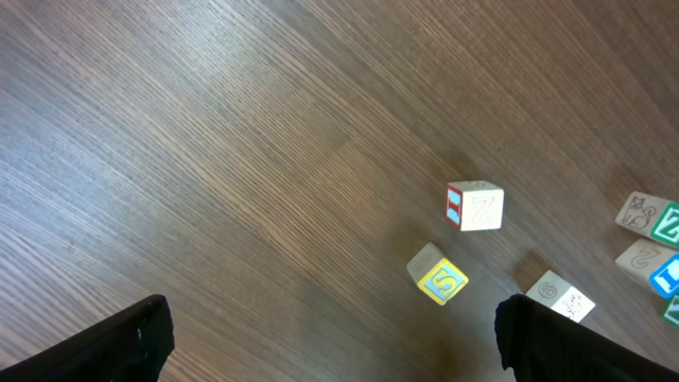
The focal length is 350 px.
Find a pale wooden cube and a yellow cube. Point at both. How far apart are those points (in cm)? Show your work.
Pale wooden cube: at (553, 292), depth: about 27.5 cm
Yellow cube: at (439, 279), depth: about 25.4 cm
Difference across the image: about 10.0 cm
Depth difference = 27.5 - 25.4 = 2.1 cm
Distance = sqrt(difference across the image^2 + depth difference^2) = sqrt(10.0^2 + 2.1^2) = 10.2 cm
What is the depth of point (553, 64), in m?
0.254
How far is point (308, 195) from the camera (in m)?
0.263
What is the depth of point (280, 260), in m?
0.273
